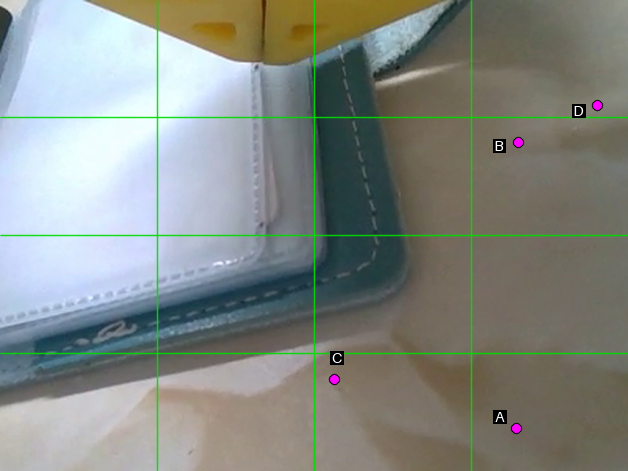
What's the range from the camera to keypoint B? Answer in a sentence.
The camera sees keypoint B at a depth of 86 millimetres.
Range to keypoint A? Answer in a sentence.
Keypoint A is at a depth of 66 millimetres.
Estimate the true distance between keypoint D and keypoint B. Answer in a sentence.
The actual distance between keypoint D and keypoint B is close to 11 millimetres.
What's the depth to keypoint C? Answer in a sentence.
The distance from the camera to keypoint C is 76 millimetres.
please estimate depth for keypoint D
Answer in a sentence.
Measured from the camera, keypoint D is 85 millimetres away.
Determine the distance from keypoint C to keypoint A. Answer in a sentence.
Taking depth into account, keypoint C and keypoint A are 22 millimetres apart.
